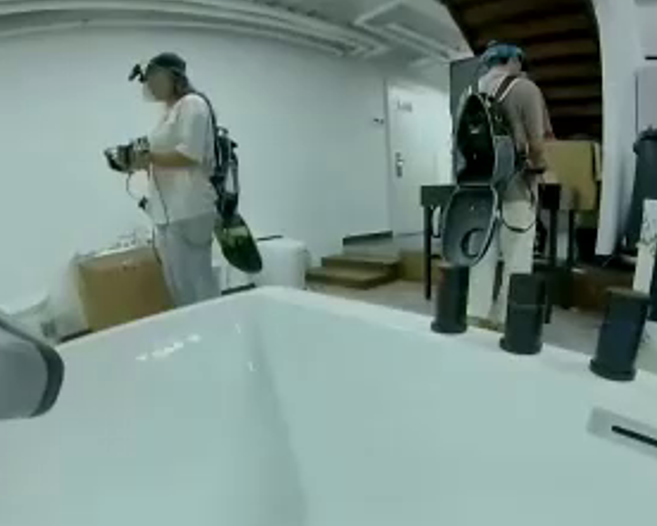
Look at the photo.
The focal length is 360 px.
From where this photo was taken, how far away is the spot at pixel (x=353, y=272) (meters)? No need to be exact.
3.6 m
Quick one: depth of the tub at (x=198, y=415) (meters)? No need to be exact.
0.6 m
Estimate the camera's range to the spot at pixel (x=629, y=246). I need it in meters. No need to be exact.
2.2 m
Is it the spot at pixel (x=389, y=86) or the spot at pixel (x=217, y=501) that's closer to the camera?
The spot at pixel (x=217, y=501)
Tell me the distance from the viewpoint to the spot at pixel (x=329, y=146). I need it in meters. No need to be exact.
4.1 m
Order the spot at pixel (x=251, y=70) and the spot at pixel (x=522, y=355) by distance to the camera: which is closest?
The spot at pixel (x=522, y=355)
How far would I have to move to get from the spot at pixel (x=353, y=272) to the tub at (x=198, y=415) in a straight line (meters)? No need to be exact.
3.0 m
